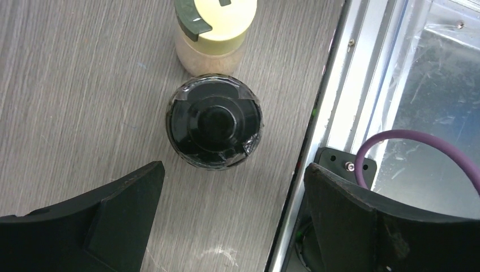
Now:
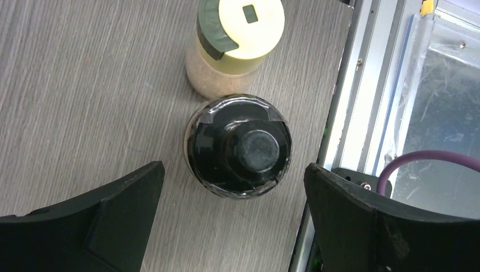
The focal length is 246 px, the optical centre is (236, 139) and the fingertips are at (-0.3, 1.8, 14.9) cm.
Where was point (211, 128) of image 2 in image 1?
[185, 104]
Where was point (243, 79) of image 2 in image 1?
[227, 59]
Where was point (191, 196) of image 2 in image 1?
[182, 171]
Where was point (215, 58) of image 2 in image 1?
[193, 40]
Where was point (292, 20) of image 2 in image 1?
[283, 0]
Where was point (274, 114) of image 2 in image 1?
[244, 92]
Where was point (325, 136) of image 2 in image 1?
[313, 117]
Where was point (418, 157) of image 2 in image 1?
[395, 136]
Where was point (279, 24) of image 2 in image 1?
[252, 7]
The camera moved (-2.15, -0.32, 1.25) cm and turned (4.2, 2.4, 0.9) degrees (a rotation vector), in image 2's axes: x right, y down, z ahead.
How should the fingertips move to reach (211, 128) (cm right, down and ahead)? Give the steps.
Same point in image 1: (185, 104)
Lens distortion: small
Without the rotation = (185, 104) rotated by (-4.2, -2.4, -0.9) degrees = (174, 123)
Shift in x = 174 − 211 = -37 px
Pixels from centre = 174 − 236 = -62 px
Depth = (focal length × move right − pixels from centre × move ahead) / shift = (246 × (-2.15) − (-62) × 1.25) / (-37) = (-528.9 − (-77.5)) / (-37) = -451.4 / (-37) = 12.2 cm
Right of the camera = (x − centre x) × depth / focal length = (211 − 236) × 12.2 / 246 = -1.2 cm
Down from the camera = (y − centre y) × depth / focal length = (128 − 139) × 12.2 / 246 = -0.5 cm
Offset = (right, down, depth) − fingertips = (-1.2, -0.5, 12.2) − (-0.3, 1.8, 14.9) = (-0.9, -2.3, -2.7) cm
Would closing now pinch that exact spot? no
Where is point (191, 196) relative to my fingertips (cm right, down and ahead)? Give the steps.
Same point in image 1: (182, 171)
Lens distortion: small
Without the rotation = (182, 171) rotated by (-4.2, -2.4, -0.9) degrees = (171, 191)
Shift in x = 171 − 191 = -20 px
Pixels from centre = 171 − 236 = -65 px
Depth = (focal length × move right − pixels from centre × move ahead) / shift = (246 × (-2.15) − (-65) × 1.25) / (-20) = (-528.9 − (-81.25)) / (-20) = -447.65 / (-20) = 22.4 cm
Right of the camera ≈ -4.2 cm
Down from the camera ≈ 5.3 cm
Offset = (right, down, depth) − fingertips = (-4.2, 5.3, 22.4) − (-0.3, 1.8, 14.9) = (-3.9, 3.5, 7.5) cm
Would closing now pinch that exact spot? no
